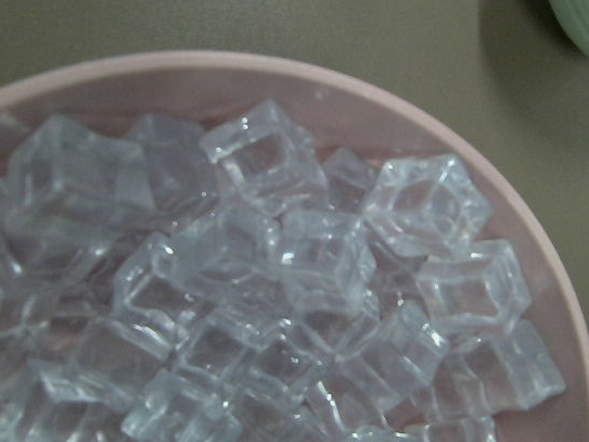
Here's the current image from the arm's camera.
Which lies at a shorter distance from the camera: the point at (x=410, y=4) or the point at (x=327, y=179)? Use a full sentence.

Depth-wise, of the point at (x=410, y=4) and the point at (x=327, y=179), the nearer is the point at (x=327, y=179).

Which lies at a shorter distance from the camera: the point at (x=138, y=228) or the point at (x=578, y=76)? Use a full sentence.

Depth-wise, of the point at (x=138, y=228) and the point at (x=578, y=76), the nearer is the point at (x=138, y=228).

